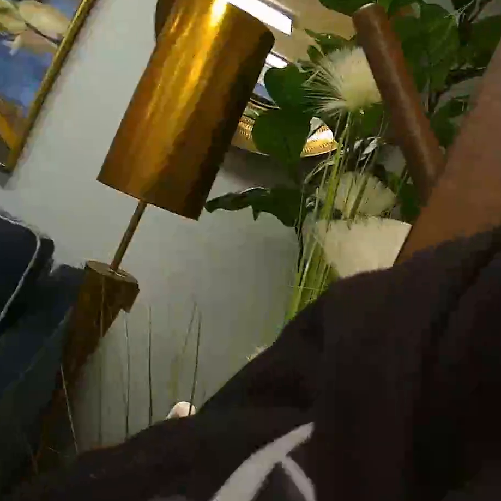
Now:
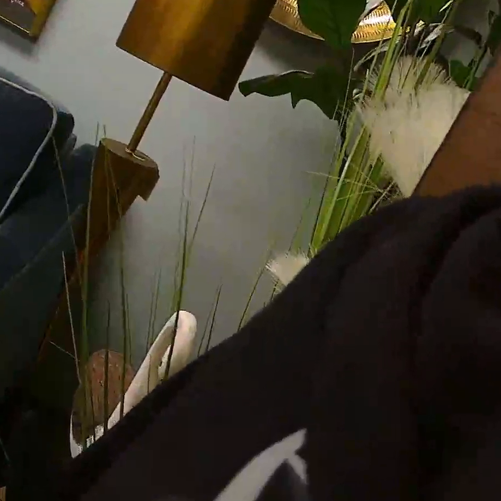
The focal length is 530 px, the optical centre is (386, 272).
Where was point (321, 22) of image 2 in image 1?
[273, 144]
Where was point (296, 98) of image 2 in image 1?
[256, 211]
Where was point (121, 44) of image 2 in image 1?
[101, 179]
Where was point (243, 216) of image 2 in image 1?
[212, 319]
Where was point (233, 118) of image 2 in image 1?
[202, 234]
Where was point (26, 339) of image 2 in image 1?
[18, 451]
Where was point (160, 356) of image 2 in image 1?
hidden
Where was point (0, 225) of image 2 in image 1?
out of view
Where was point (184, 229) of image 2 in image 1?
[157, 336]
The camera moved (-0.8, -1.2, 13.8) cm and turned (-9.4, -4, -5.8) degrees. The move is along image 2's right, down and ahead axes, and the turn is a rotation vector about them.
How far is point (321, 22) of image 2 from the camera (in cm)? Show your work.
Same point in image 1: (273, 144)
Lens distortion: too large to triangulate
Depth by eye ≈ 102.8 cm
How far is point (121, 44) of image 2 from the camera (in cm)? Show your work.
Same point in image 1: (101, 179)
Lens distortion: too large to triangulate
Depth by eye ≈ 82.5 cm
